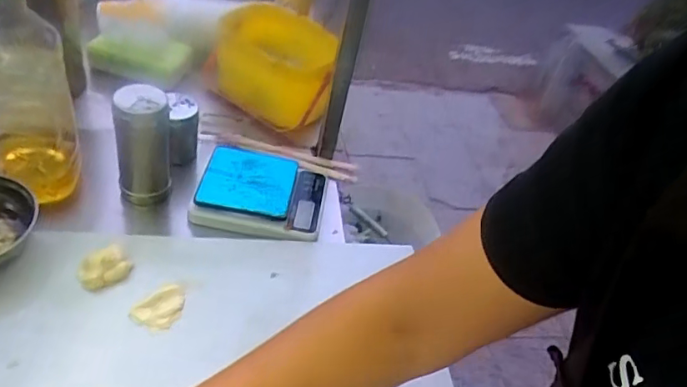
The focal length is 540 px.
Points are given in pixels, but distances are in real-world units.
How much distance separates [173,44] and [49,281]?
44.3 centimetres

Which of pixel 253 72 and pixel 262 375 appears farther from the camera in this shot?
pixel 253 72

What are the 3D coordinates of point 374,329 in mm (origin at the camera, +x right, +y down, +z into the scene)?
(22, 93, 372)

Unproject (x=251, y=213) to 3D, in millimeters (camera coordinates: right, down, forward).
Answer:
(-117, 25, 682)

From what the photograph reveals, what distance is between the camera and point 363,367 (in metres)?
0.381

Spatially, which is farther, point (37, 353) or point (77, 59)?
point (77, 59)

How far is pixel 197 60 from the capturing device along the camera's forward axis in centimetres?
91.3

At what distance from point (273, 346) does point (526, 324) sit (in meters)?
0.174

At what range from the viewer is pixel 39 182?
0.674 m

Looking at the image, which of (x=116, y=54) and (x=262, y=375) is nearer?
(x=262, y=375)

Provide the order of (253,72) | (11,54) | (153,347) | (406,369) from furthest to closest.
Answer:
(253,72)
(153,347)
(11,54)
(406,369)

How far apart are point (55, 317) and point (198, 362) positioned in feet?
0.560

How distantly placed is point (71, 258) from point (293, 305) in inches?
10.53

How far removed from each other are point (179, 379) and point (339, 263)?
0.238 meters

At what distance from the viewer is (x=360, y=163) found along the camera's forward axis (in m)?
2.206

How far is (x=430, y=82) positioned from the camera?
2.816m

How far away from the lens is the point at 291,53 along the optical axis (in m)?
0.970

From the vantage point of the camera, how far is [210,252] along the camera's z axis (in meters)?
0.656

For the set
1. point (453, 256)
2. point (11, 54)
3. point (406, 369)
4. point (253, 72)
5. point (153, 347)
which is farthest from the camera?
point (253, 72)

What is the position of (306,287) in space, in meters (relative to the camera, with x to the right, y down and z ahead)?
(-0.046, 0.116, 0.665)

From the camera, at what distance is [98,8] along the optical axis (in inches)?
36.44

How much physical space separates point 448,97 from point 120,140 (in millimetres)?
2266

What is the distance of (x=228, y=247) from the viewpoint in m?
0.667
